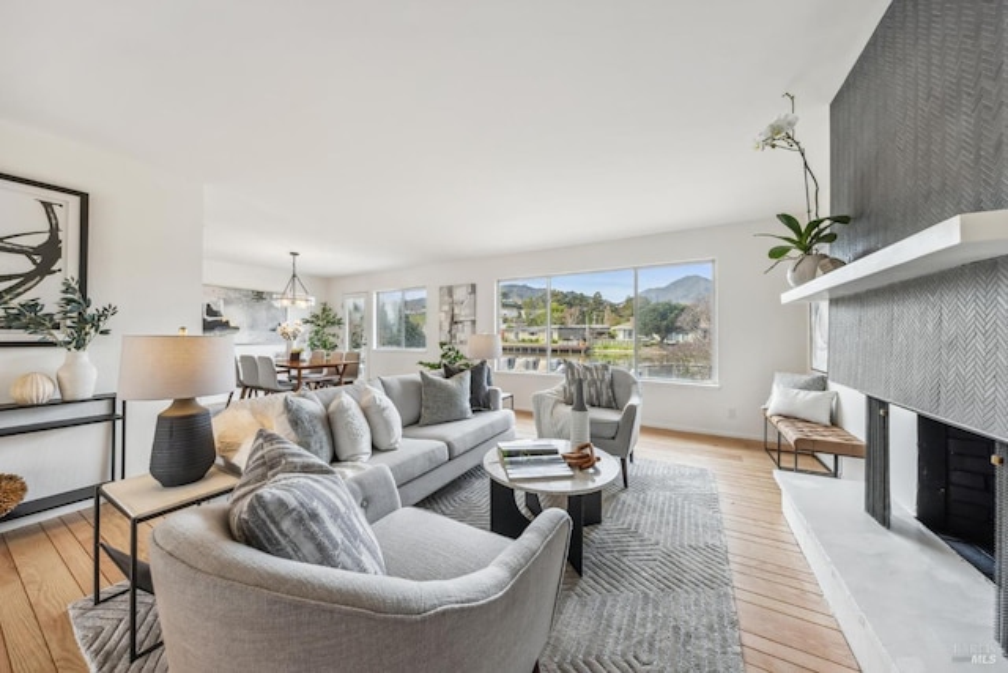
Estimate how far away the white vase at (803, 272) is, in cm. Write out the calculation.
Edge pixels: (786, 277), (824, 256)
True span ≈ 21.6 cm
Span in pixels = √((824 - 786)² + (277 - 256)²) = 43 px
Focal length ≈ 380 px
Distance = focal length · true span / span in pixels = 380 · 21.6 / 43 = 190.9 cm
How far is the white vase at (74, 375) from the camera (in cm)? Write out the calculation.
Edge pixels: (77, 350), (77, 400)
True span ≈ 30.1 cm
Span in pixels = 400 - 350 = 50 px
Distance = focal length · true span / span in pixels = 380 · 30.1 / 50 = 228.8 cm
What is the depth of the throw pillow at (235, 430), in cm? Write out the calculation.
Edge pixels: (218, 456), (259, 417)
True span ≈ 29.3 cm
Span in pixels = √((259 - 218)² + (456 - 417)²) = 57 px
Distance = focal length · true span / span in pixels = 380 · 29.3 / 57 = 195.3 cm
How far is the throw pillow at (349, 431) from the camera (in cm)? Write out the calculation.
Edge pixels: (343, 392), (356, 462)
True span ≈ 41.6 cm
Span in pixels = √((356 - 343)² + (462 - 392)²) = 71 px
Distance = focal length · true span / span in pixels = 380 · 41.6 / 71 = 222.6 cm
